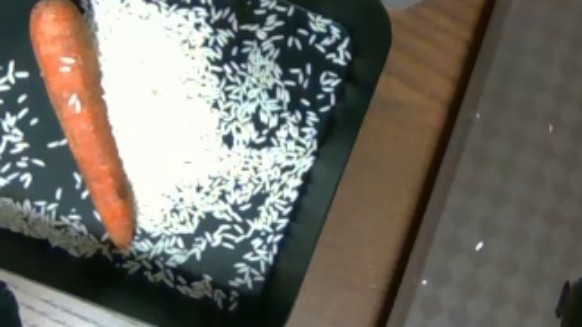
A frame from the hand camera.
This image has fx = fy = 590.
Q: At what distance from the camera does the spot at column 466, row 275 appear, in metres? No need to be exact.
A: ~0.33 m
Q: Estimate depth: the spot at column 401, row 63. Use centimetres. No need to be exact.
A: ~33 cm
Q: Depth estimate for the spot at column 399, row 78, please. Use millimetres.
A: ~332 mm
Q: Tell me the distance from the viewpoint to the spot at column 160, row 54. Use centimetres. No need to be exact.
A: ~31 cm
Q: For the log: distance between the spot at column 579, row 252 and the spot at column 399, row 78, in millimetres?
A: ~145 mm
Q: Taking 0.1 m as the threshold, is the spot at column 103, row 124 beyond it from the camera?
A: yes
